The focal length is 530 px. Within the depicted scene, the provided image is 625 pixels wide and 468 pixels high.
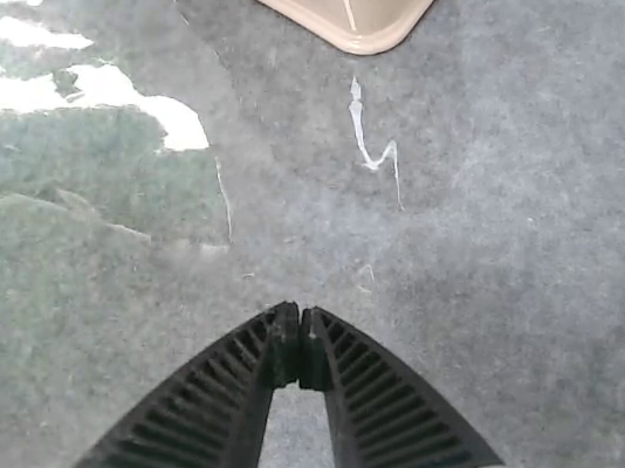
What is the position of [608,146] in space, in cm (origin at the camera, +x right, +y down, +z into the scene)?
(10.2, -3.0, 17.8)

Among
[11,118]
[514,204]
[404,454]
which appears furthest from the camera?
[11,118]

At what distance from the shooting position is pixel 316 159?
7.79 inches

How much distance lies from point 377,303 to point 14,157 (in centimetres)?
16.1

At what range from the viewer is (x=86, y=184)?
0.214m

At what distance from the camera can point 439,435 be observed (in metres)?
0.086

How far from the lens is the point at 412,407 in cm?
9.2

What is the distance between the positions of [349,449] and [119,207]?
6.02 inches

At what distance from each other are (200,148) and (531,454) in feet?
0.516

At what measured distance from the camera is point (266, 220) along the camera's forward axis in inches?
7.67

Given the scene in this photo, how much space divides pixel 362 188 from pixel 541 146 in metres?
0.065

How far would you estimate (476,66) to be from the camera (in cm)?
19.6

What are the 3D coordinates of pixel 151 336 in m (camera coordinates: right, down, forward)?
(-0.057, 0.036, 0.190)

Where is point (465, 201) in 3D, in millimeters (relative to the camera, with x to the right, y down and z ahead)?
(53, -11, 182)

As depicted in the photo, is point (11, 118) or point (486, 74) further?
point (11, 118)

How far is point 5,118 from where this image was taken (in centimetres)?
23.1

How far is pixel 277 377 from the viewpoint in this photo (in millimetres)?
119

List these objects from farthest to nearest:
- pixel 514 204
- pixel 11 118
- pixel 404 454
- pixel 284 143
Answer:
pixel 11 118 → pixel 284 143 → pixel 514 204 → pixel 404 454

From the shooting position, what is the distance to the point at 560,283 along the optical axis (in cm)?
16.8

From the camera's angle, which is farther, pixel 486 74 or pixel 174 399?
pixel 486 74

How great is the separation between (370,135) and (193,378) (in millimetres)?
122

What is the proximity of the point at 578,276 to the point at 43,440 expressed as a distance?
188 mm

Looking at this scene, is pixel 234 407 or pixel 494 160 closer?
pixel 234 407
